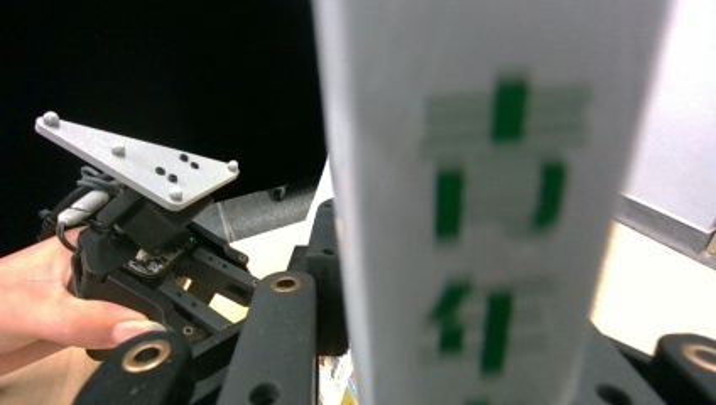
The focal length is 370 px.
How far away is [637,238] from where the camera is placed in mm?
392

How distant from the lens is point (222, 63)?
1131mm

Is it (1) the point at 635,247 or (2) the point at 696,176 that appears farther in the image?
(2) the point at 696,176

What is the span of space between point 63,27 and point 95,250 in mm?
1058

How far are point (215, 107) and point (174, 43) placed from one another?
8.47 inches

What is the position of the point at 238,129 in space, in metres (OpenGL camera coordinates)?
(-0.406, 0.252, -1.260)

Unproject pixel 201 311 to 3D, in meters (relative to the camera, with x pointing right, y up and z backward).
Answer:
(-0.082, -0.058, -0.194)

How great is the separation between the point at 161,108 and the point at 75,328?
1.10 m

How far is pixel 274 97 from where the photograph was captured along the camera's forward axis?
1.26m

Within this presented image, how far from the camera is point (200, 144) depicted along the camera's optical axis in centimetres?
122.5

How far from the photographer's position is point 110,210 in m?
0.18

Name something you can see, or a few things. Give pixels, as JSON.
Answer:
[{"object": "magazine", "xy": [480, 210]}]

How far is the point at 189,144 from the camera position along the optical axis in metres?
1.21

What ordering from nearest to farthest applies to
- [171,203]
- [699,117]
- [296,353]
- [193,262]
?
[296,353], [171,203], [193,262], [699,117]

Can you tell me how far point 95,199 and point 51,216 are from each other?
0.130 ft

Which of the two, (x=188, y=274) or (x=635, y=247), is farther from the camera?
(x=635, y=247)

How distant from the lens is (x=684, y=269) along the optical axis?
0.35 metres

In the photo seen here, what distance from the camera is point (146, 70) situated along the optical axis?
1045 millimetres
